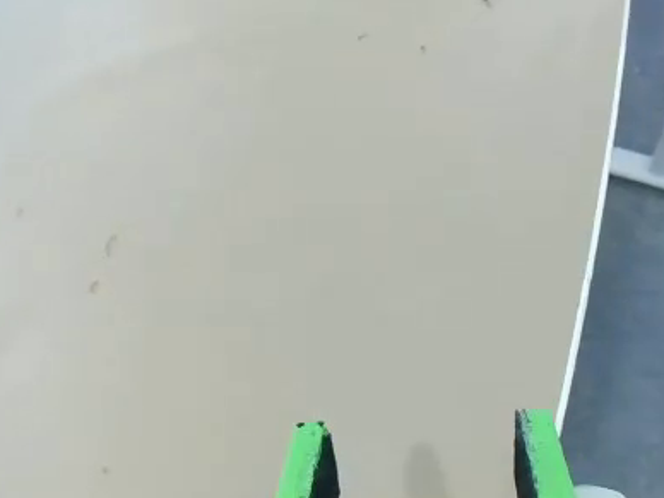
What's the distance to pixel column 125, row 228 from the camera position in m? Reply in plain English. I'd estimate 0.303 m.
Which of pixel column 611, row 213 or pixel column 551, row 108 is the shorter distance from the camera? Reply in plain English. It's pixel column 551, row 108.
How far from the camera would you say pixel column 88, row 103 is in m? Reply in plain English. Somewhere near 0.345 m.
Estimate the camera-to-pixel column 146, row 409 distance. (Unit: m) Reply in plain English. It's about 0.266 m away.
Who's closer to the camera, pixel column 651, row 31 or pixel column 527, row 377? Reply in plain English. I'd say pixel column 527, row 377.
